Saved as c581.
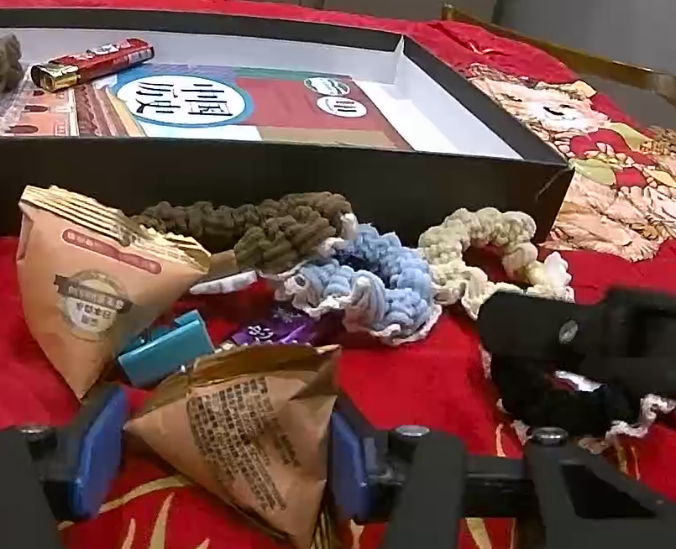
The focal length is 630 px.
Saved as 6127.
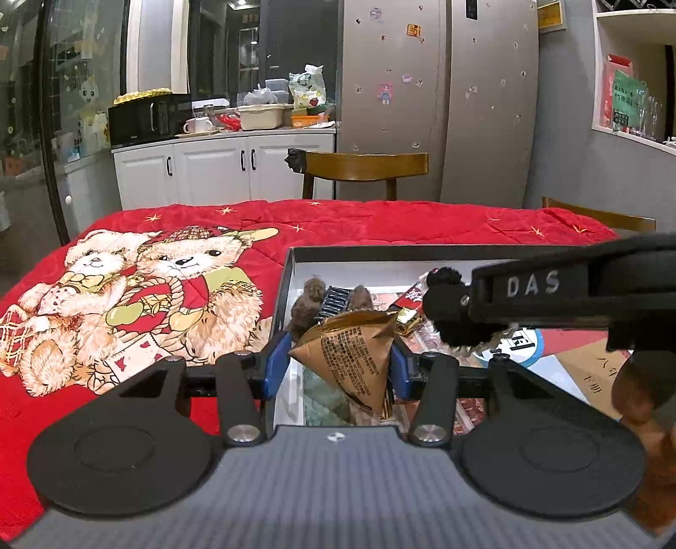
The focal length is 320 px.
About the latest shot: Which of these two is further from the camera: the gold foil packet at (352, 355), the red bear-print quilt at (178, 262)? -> red bear-print quilt
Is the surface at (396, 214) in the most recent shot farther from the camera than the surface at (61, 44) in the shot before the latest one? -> yes
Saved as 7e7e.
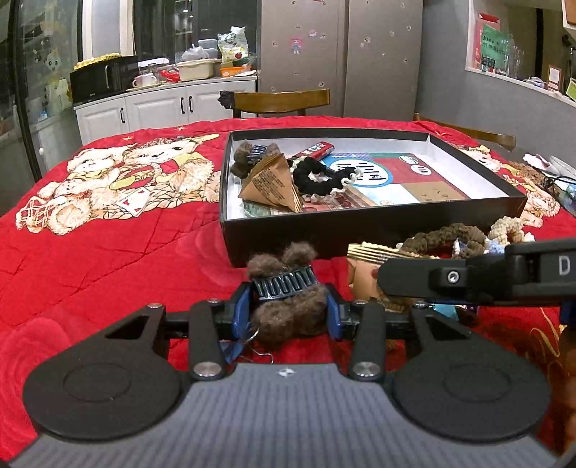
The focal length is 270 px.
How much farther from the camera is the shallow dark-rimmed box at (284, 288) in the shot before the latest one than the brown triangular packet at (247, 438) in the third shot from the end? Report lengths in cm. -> 8.7
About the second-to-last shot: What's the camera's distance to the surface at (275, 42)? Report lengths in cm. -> 165.6
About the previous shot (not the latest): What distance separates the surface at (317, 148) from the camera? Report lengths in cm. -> 156.9
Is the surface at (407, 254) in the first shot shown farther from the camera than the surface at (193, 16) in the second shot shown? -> no
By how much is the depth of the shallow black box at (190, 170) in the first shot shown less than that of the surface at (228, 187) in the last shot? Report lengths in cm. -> 4.3
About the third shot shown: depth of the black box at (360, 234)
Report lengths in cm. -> 19.2
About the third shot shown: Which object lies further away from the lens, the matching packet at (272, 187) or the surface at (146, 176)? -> surface at (146, 176)
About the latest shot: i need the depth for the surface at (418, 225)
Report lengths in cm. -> 19.8
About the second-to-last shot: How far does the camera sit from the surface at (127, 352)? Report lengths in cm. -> 18.9
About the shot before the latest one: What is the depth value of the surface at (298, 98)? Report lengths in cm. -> 165.3
